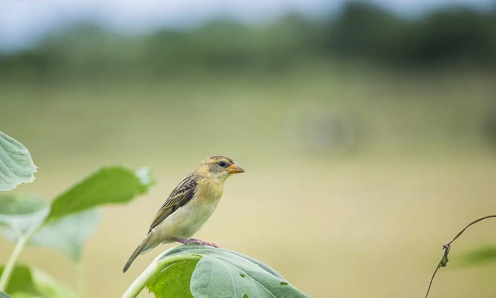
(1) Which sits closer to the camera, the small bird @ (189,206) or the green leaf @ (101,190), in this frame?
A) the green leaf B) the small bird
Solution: A
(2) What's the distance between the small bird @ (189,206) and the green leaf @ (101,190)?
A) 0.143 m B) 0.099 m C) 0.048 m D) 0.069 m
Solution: A
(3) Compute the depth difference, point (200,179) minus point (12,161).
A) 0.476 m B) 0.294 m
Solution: B
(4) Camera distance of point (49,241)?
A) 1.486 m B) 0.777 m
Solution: B
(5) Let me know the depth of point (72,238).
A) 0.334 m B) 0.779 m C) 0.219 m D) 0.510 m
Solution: B
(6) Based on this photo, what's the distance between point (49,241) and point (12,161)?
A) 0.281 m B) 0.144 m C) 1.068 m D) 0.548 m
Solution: A
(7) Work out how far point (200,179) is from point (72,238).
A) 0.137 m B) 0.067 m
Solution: A
